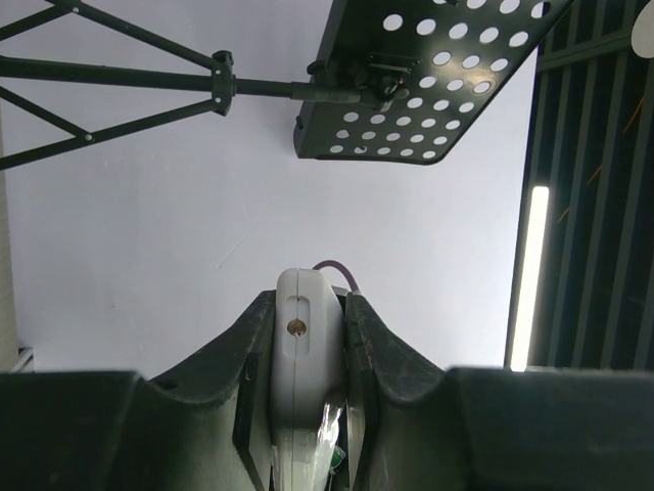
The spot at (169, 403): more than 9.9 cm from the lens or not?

nope

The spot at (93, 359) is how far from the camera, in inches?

28.8

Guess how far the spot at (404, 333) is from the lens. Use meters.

0.905

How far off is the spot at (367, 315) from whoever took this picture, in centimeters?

11.7

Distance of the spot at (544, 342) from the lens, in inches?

99.4

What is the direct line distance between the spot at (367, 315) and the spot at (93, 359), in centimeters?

75.6

